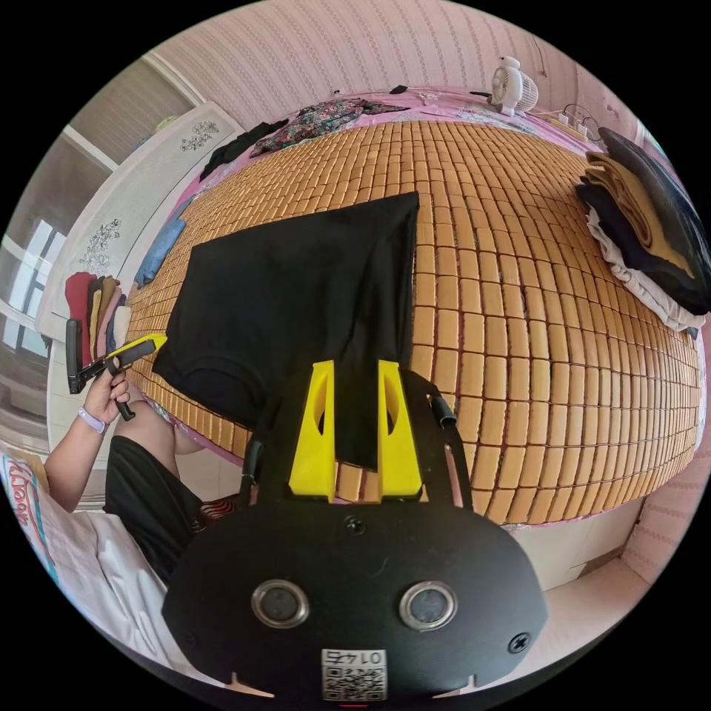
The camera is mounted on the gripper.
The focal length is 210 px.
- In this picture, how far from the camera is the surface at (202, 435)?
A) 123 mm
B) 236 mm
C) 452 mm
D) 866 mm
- B
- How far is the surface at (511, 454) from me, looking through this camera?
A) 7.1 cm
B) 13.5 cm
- B
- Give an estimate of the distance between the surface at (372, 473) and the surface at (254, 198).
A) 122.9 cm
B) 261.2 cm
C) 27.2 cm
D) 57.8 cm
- D
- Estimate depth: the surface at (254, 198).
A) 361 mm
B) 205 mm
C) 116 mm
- A
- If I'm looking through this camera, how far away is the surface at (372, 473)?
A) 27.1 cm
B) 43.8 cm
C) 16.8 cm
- C
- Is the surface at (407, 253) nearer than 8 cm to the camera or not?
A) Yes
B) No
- B
